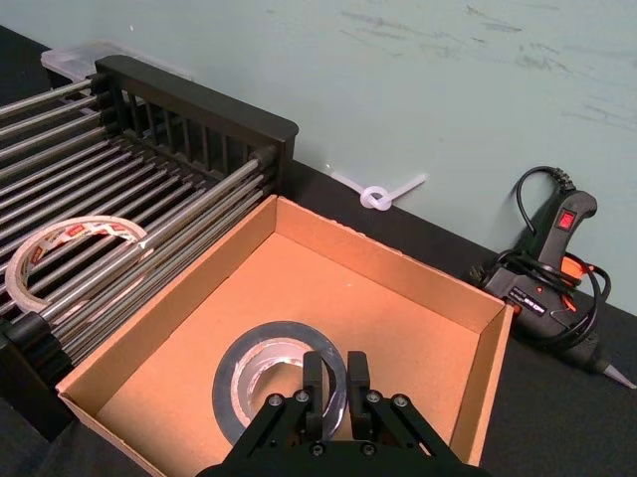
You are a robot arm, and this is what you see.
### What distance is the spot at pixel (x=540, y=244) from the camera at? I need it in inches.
It's 11.0 in away.

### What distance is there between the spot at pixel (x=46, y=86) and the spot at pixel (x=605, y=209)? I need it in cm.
Around 62.8 cm.

